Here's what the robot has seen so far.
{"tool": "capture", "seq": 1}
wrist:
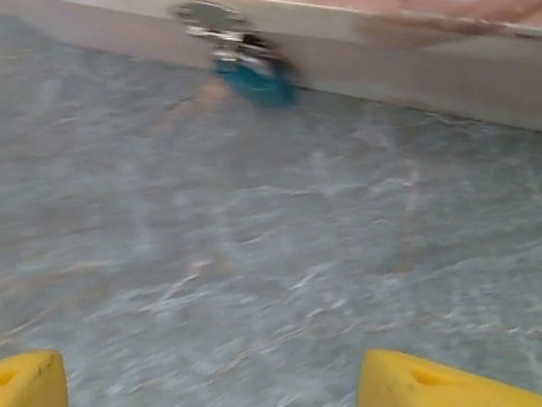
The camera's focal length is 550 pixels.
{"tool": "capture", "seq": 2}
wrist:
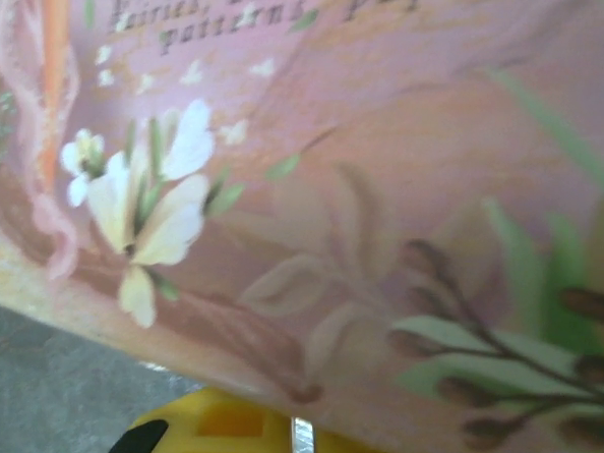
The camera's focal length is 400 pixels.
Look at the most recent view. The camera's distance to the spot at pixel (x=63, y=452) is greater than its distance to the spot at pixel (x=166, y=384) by 4.0 centimeters.
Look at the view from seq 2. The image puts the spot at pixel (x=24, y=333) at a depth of 23.9 centimeters.
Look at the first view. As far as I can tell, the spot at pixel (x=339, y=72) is 17.9 centimeters from the camera.
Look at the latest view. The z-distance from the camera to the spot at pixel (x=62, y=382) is 21.8 centimeters.
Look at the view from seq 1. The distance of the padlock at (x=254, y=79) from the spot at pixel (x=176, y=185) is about 6.6 centimeters.
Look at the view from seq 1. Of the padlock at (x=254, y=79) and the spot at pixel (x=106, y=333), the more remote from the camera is the spot at pixel (x=106, y=333).
